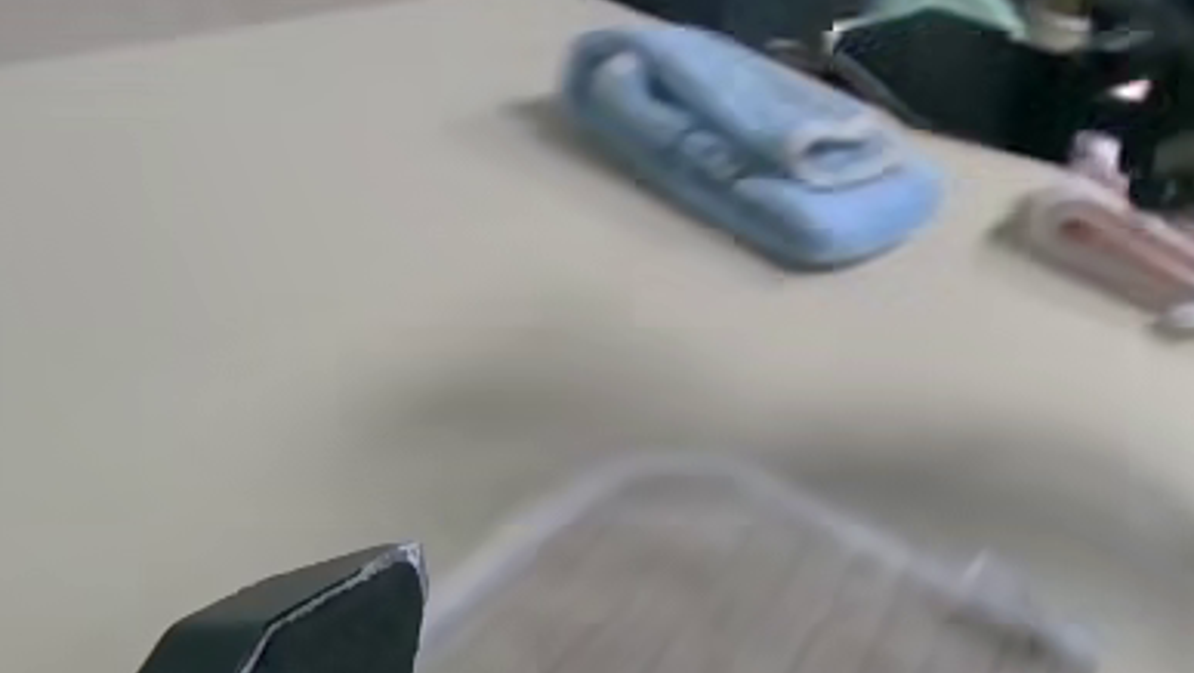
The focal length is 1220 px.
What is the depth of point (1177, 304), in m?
0.588
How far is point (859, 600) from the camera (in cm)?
26.6
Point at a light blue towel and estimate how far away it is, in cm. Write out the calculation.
Position in the image: (779, 158)
Edge pixels: (579, 44), (907, 234)
Size in pixels = √((907 − 579)² + (234 − 44)²) = 379 px
Actual size ≈ 17.7 cm
Depth = focal length × actual size ÷ size in pixels = 1220 × 17.7 ÷ 379 = 57.0 cm
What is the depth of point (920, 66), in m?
0.297
